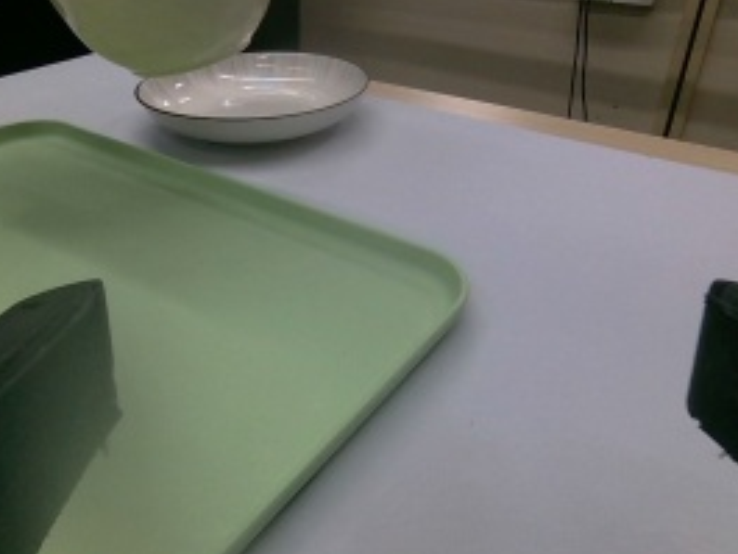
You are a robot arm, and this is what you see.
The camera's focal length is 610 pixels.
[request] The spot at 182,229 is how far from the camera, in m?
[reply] Approximately 0.321 meters
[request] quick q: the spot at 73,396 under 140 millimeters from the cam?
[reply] Yes
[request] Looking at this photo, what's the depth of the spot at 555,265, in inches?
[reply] Approximately 11.8 inches
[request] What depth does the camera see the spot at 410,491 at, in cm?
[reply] Approximately 19.4 centimeters
